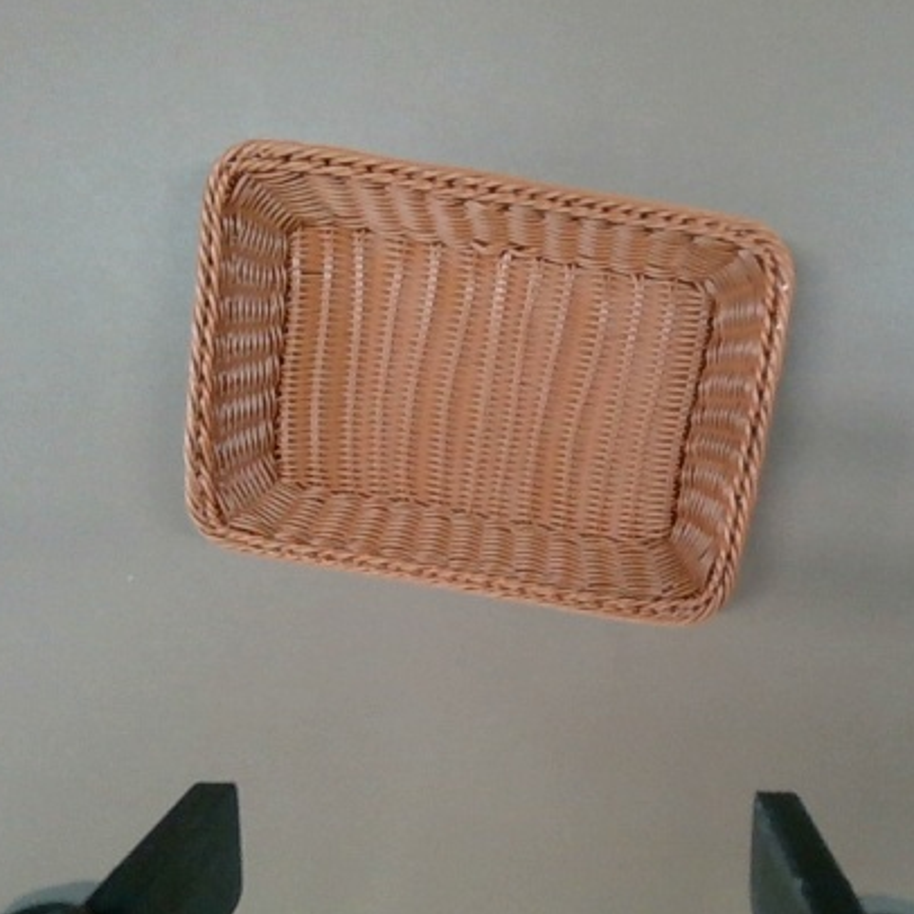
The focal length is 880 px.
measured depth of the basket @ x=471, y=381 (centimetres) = 57.4
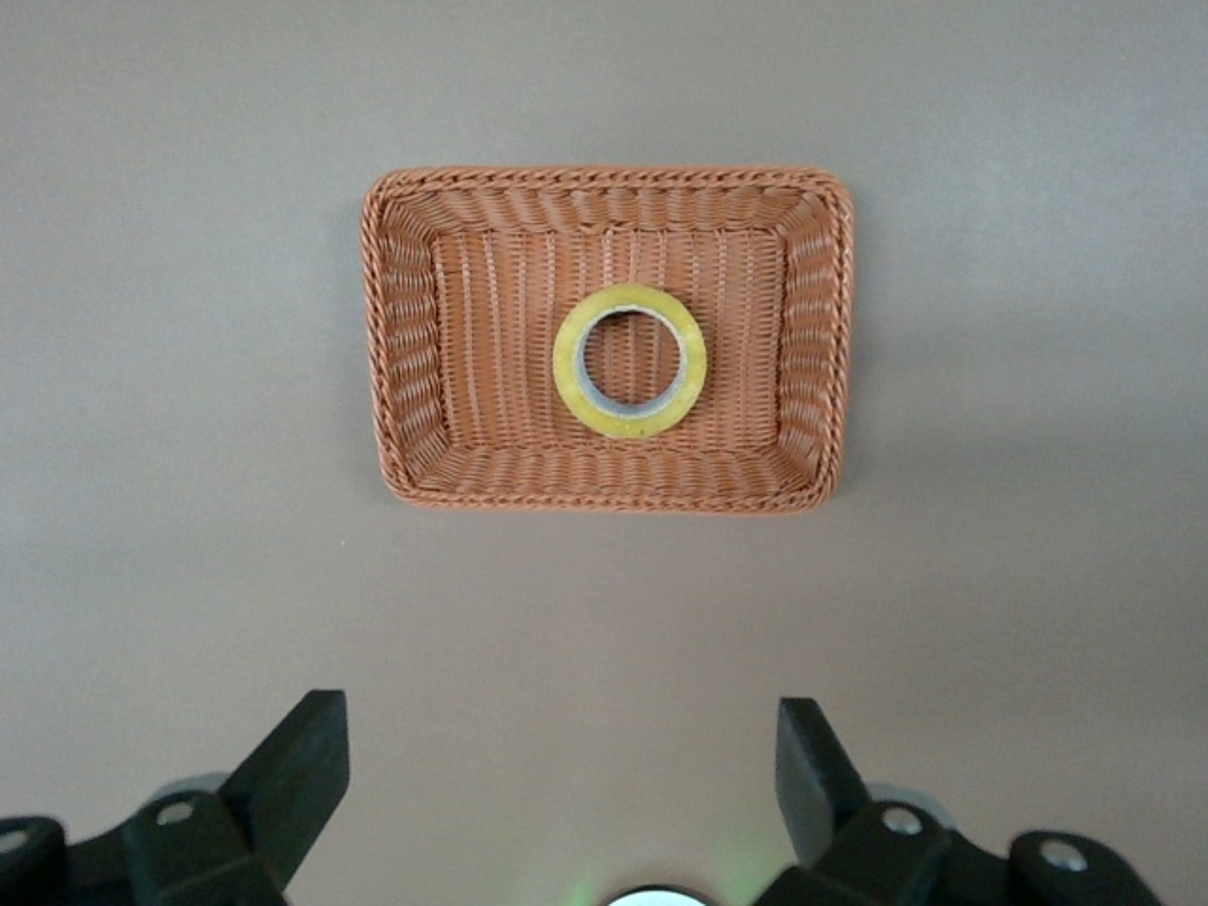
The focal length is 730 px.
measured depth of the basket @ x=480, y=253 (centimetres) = 57.2
